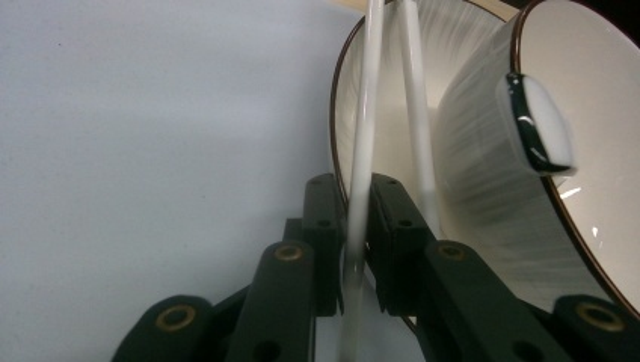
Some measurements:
**How far is the point at pixel (388, 91) away from the spot at (382, 187)?**
7.9cm

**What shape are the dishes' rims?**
The rims are curved and look round.

**Does the camera see the point at pixel (388, 91) from a shorter distance than the spot at (6, 104)? Answer yes or no.**
no

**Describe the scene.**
A black gripper reaches toward a white rack with upright rods, seen close up. Pale, brown-rimmed dishes stand tilted on their sides at the right. A plain, light bluish-grey surface fills the left.

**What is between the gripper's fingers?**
A thin white rod and part of a dish's brown rim appear to be between the fingers.

